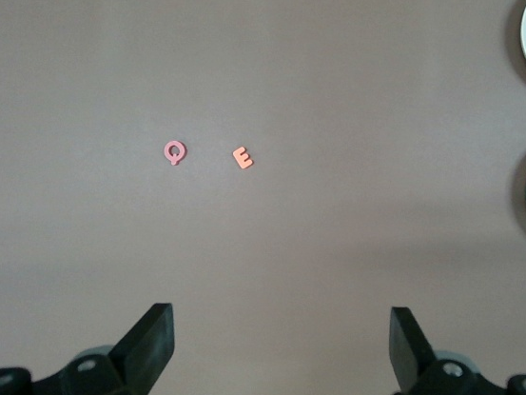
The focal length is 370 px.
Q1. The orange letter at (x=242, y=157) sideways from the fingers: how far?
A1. left: 9.2 cm

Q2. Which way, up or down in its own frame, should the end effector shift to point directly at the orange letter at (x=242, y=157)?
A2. up

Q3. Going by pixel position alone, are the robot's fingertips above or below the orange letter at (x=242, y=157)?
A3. below

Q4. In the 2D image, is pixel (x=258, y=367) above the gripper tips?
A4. no

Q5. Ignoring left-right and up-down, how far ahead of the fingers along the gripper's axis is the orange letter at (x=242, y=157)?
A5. 43.4 cm

